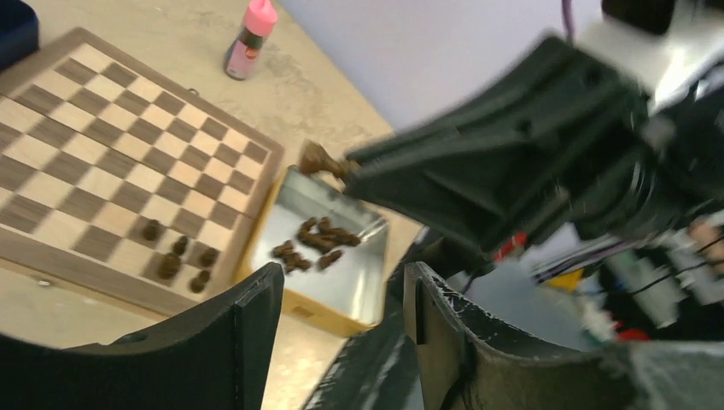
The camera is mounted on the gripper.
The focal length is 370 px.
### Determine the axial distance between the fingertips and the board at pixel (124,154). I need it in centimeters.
About 23.3 centimeters

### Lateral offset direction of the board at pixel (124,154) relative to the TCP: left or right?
Left

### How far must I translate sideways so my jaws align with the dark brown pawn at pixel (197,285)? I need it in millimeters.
Left by 165 millimeters

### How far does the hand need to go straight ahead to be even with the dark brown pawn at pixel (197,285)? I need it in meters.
About 0.111 meters

